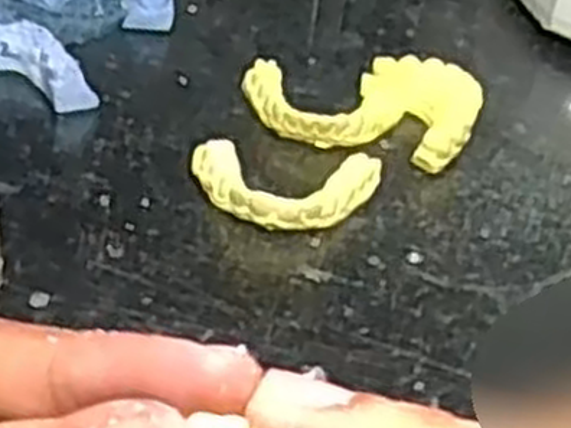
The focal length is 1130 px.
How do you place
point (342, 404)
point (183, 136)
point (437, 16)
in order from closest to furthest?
1. point (342, 404)
2. point (183, 136)
3. point (437, 16)

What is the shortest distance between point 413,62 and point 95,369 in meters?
0.29

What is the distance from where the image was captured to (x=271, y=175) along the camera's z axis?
15.30 inches

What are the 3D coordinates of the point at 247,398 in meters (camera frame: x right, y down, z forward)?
(-0.005, 0.024, 0.144)

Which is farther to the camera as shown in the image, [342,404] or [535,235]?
[535,235]

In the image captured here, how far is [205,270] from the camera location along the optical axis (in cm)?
34.6

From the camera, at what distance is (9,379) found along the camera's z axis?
0.15 m

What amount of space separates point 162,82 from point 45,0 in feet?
0.22

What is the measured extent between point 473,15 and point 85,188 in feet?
0.66

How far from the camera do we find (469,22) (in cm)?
48.2

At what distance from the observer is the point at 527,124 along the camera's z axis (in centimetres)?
42.4

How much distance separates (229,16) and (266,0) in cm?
2.2

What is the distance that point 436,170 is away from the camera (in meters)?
0.39

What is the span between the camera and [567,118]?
0.43 m

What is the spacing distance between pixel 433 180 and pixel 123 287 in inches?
4.67

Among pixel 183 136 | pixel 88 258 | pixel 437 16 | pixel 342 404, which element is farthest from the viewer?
pixel 437 16

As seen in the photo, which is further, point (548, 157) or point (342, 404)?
point (548, 157)

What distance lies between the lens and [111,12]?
1.475ft

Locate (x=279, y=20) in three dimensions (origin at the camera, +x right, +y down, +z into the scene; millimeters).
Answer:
(-3, -78, 467)

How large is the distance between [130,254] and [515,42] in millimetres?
206

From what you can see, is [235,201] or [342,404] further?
[235,201]

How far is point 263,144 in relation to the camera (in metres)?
0.40

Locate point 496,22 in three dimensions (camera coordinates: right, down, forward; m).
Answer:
(0.088, -0.080, 0.484)
